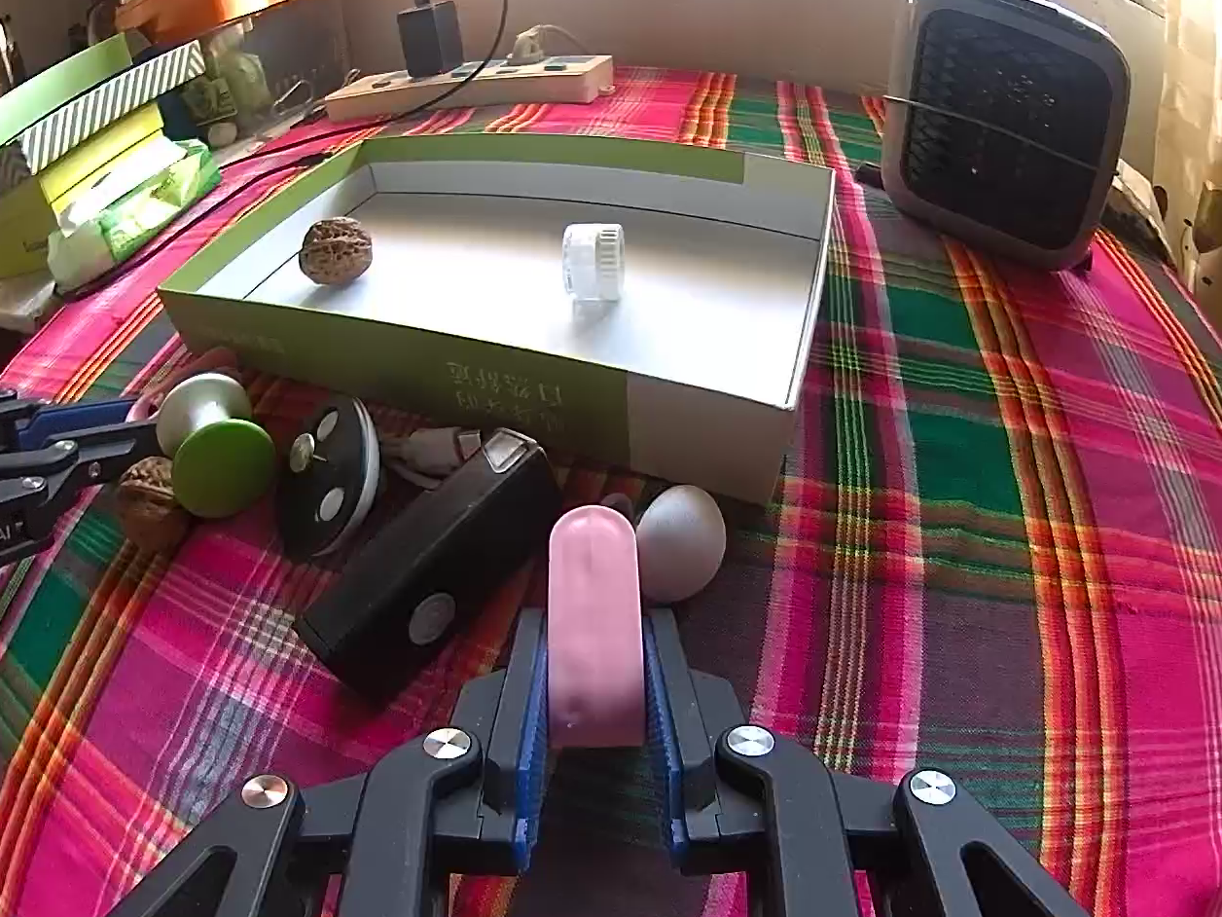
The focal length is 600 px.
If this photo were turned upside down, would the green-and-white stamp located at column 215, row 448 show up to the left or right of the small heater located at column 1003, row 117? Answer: right
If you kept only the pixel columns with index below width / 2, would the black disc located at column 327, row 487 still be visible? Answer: yes
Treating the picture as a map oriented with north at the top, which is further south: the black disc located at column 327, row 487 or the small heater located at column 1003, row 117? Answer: the black disc
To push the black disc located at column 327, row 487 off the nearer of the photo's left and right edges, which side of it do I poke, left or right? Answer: right
